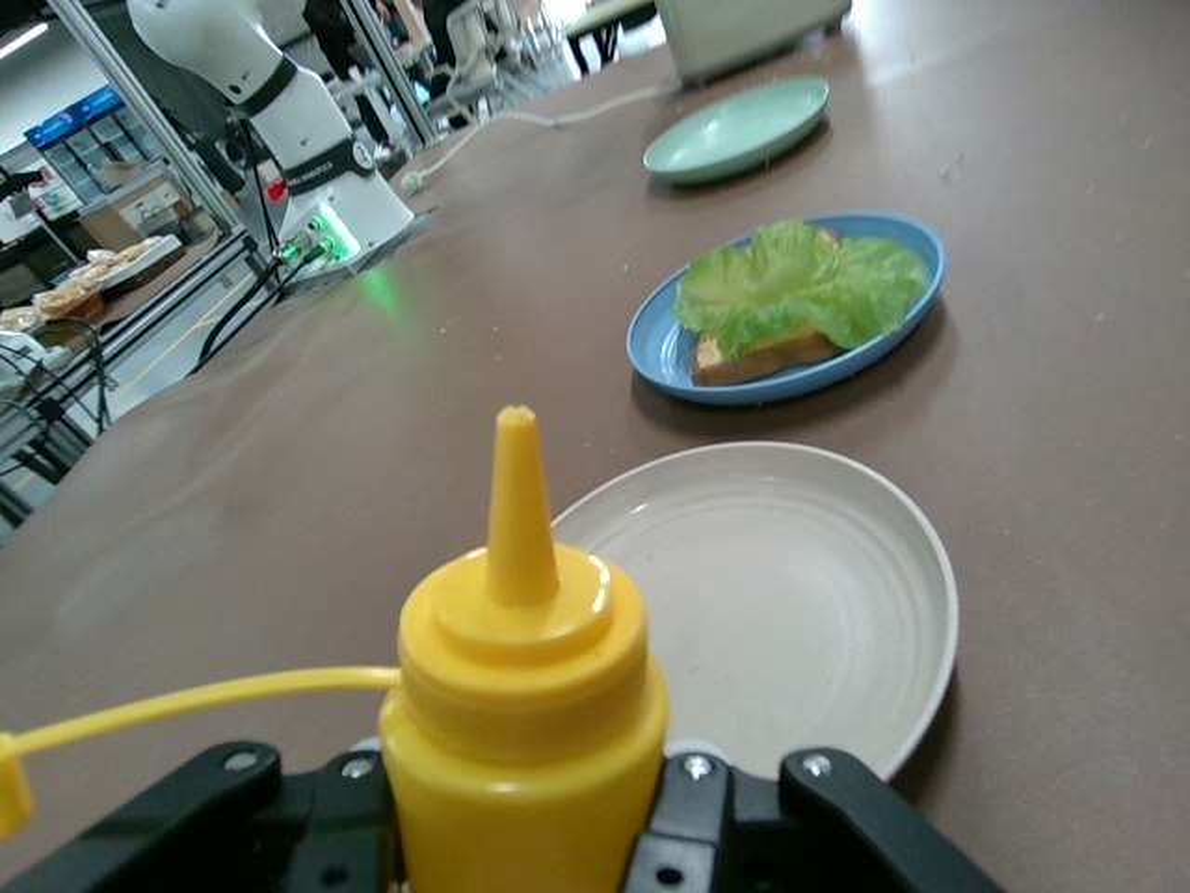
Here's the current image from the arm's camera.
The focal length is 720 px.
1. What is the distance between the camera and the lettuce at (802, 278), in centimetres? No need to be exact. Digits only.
43
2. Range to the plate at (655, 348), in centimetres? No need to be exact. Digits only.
48
